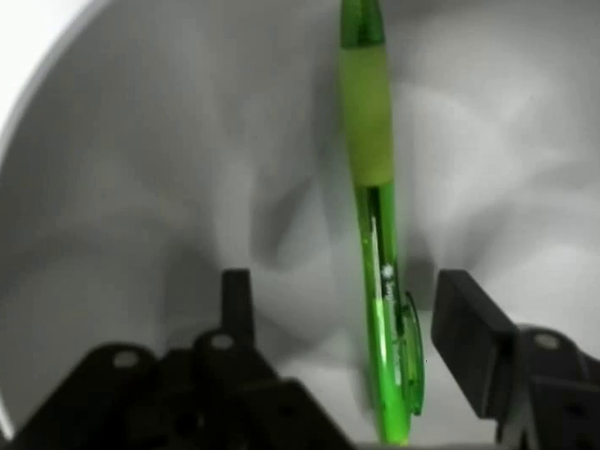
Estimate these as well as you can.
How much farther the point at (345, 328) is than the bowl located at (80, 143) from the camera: 75 millimeters.
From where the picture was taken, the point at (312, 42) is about 147 millimeters away.
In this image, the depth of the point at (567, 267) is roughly 177 millimeters.
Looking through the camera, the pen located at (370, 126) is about 147 millimeters away.
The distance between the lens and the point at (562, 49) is 150 millimeters.
